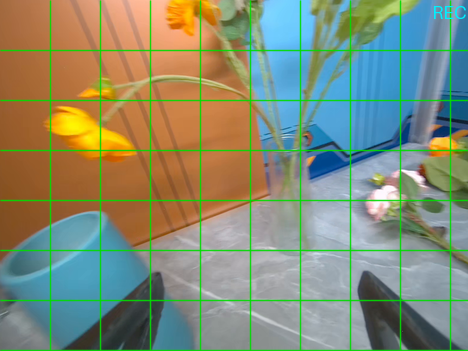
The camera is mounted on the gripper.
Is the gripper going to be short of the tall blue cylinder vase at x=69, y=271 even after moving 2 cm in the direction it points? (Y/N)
Y
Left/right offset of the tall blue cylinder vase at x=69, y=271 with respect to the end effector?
Left: 14.5 cm
